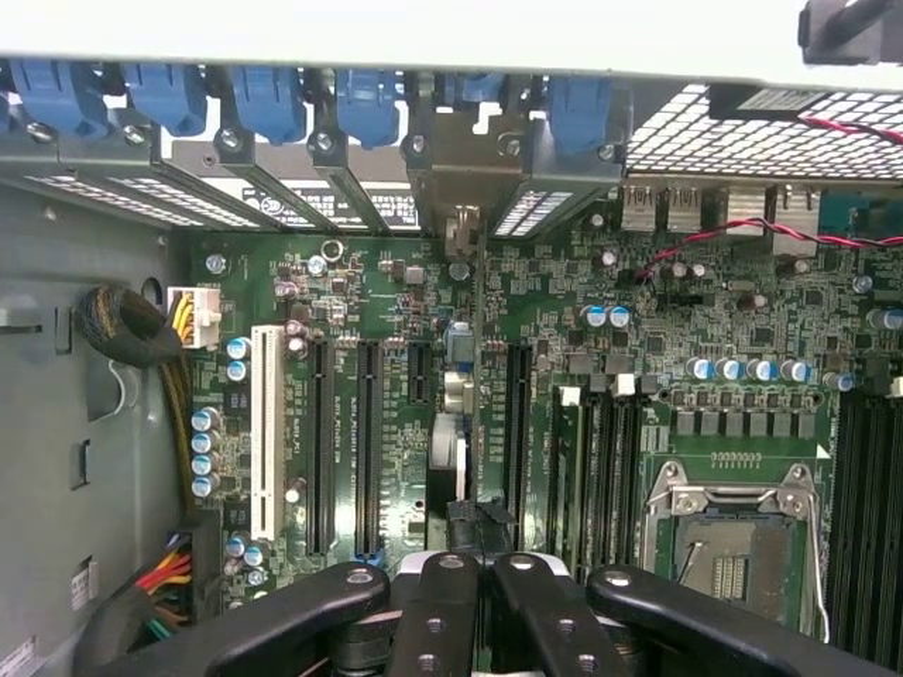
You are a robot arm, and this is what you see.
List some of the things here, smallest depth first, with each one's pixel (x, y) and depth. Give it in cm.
1. blue plastic clip: [62, 96], 10.5 cm
2. blue plastic clip: [268, 100], 10.6 cm
3. blue plastic clip: [174, 96], 10.6 cm
4. blue plastic clip: [577, 107], 10.7 cm
5. blue plastic clip: [367, 112], 10.8 cm
6. blue plastic clip: [483, 88], 11.1 cm
7. black cable bundle: [117, 322], 16.8 cm
8. white power connector: [205, 318], 21.2 cm
9. white PCI slot: [267, 342], 21.9 cm
10. blue capacitor: [237, 349], 22.4 cm
11. blue capacitor: [206, 419], 22.4 cm
12. blue capacitor: [620, 316], 22.5 cm
13. blue capacitor: [202, 487], 22.5 cm
14. black RAM slot: [419, 353], 22.9 cm
15. black RAM slot: [519, 356], 23.0 cm
16. black RAM slot: [370, 377], 23.0 cm
17. black RAM slot: [320, 535], 23.2 cm
18. green motherboard: [673, 423], 23.5 cm
19. black RAM slot: [865, 560], 23.9 cm

